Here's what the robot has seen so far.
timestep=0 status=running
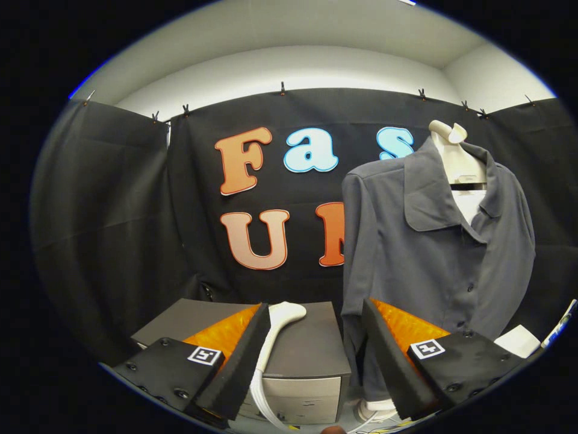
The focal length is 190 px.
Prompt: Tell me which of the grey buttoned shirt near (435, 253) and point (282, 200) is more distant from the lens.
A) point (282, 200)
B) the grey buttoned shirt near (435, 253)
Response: A

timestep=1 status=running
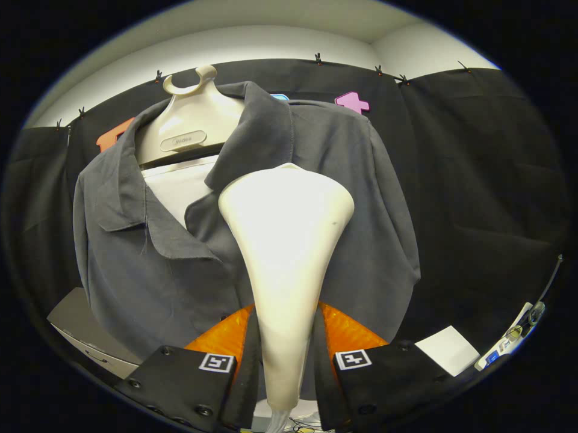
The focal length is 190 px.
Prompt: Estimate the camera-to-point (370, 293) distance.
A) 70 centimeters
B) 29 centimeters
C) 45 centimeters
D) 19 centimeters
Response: D

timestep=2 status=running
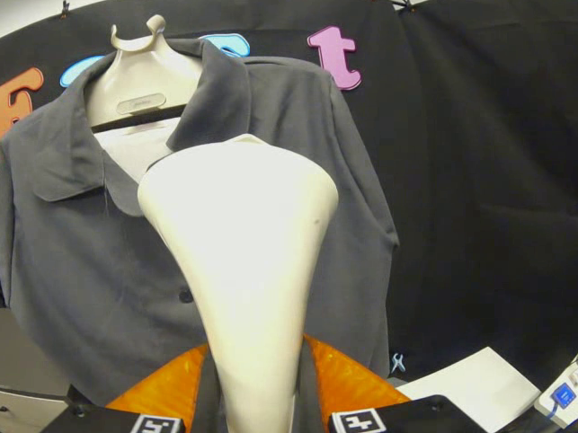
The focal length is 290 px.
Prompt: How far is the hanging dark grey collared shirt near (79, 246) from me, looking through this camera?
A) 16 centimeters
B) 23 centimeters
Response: B

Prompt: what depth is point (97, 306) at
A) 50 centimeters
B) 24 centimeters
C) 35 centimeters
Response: B

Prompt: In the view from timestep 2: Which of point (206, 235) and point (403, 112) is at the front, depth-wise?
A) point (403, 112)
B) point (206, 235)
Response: B

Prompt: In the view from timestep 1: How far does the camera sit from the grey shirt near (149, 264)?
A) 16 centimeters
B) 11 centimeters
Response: A

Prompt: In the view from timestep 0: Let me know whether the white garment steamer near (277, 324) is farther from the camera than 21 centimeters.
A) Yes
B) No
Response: A

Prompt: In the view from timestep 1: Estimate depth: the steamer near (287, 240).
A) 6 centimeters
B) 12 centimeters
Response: B

